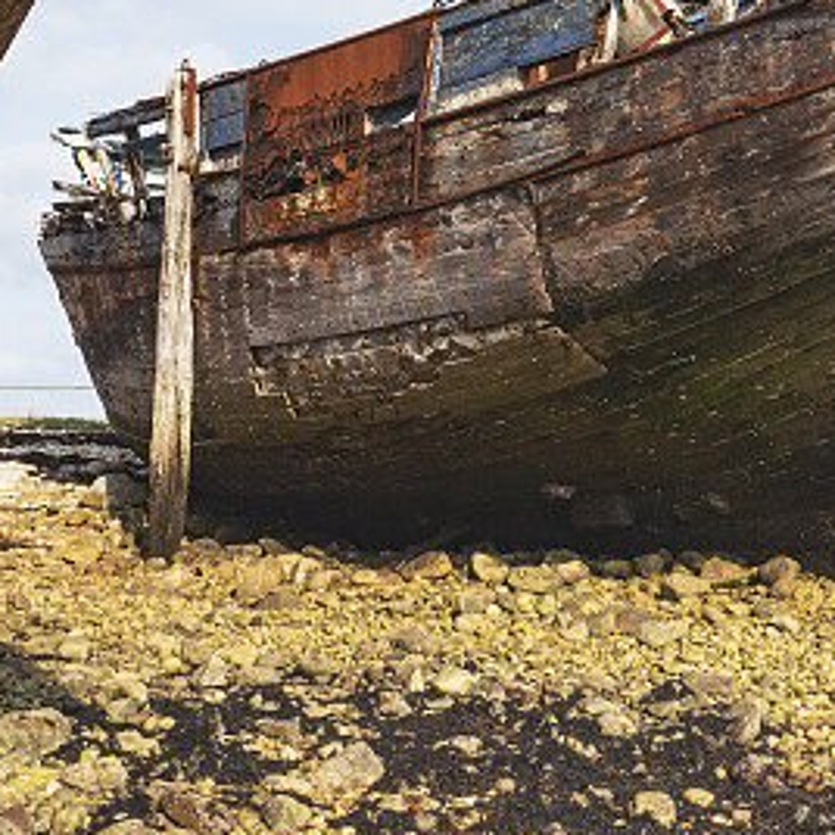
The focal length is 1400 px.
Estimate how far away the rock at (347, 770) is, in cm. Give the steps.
Endpoints: (311, 801), (374, 751)
Real size ≈ 30.8 cm
Size in the image = √((374 - 311)² + (801 - 751)²) = 80 px
Depth = focal length · real size / size in the image = 1400 · 30.8 / 80 = 539.0 cm
